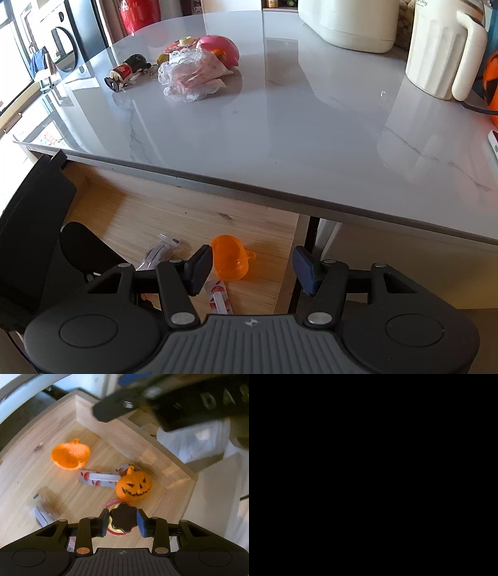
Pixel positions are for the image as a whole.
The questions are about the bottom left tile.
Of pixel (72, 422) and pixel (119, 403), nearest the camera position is pixel (119, 403).
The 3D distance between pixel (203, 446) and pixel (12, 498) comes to 37.7 cm.
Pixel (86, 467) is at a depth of 21.2 cm.
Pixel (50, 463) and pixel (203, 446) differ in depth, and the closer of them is pixel (50, 463).
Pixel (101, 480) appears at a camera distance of 20.9 cm.
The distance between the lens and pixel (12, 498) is 15.6 cm.
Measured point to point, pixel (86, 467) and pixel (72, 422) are 9.4 cm apart.
